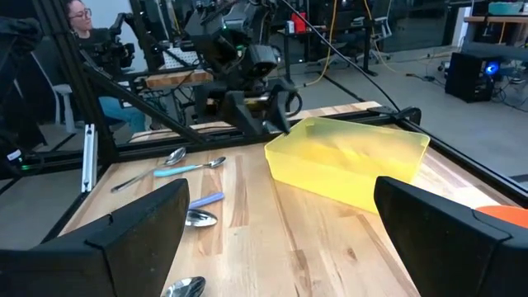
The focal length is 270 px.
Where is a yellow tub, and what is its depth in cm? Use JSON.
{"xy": [334, 153], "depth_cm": 59.2}
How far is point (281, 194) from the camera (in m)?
0.486
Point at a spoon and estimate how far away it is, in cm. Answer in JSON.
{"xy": [176, 156], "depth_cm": 62.3}
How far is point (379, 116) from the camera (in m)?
0.709
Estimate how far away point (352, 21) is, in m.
4.460
